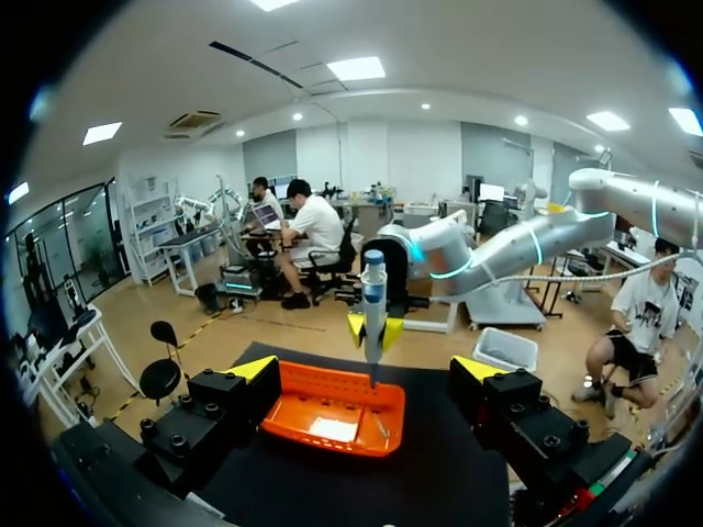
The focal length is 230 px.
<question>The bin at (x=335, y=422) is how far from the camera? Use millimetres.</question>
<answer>~420 millimetres</answer>
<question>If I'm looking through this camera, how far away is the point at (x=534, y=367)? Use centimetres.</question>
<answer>~102.5 centimetres</answer>
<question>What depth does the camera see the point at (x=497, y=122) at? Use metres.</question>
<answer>~3.419 metres</answer>
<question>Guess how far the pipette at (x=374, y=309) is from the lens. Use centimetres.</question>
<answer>~22.9 centimetres</answer>
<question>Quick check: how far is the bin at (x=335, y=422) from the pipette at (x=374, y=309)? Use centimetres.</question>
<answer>~34.4 centimetres</answer>
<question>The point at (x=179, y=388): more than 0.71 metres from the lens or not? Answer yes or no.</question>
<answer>Yes</answer>
